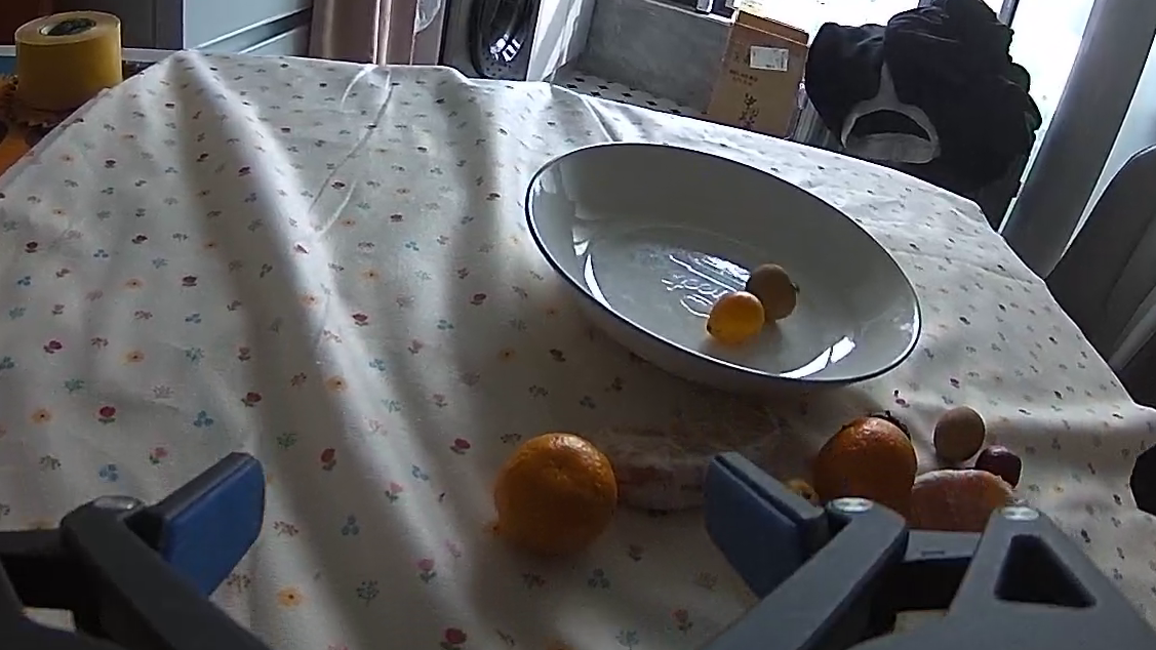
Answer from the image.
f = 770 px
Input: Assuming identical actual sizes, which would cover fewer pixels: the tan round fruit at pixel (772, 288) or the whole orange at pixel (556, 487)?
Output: The tan round fruit.
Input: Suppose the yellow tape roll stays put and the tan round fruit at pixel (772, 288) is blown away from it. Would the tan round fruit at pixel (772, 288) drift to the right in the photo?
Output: Yes.
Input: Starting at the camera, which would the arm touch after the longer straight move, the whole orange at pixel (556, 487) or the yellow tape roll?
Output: The yellow tape roll.
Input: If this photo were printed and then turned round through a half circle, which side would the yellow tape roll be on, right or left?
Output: Right.
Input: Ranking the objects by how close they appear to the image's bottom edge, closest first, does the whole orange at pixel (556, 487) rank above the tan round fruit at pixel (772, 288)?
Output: Yes.
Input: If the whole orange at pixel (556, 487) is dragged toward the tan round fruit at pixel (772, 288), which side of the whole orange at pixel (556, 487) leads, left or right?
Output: Right.
